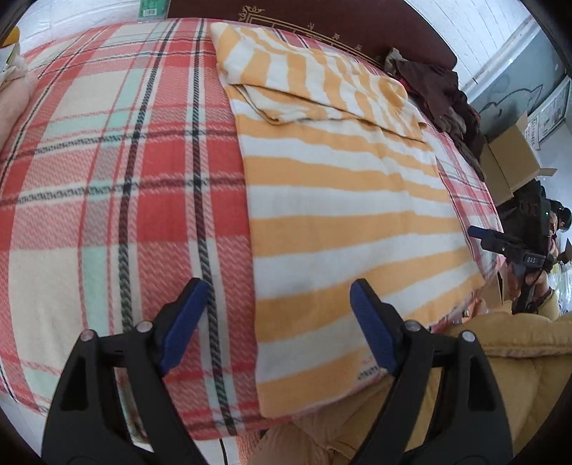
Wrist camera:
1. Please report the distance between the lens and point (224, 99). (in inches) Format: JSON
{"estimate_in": 7.1}
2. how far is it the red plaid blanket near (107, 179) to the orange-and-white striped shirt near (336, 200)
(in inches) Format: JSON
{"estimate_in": 6.9}
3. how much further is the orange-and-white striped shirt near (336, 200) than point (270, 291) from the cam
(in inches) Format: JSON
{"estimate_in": 1.8}
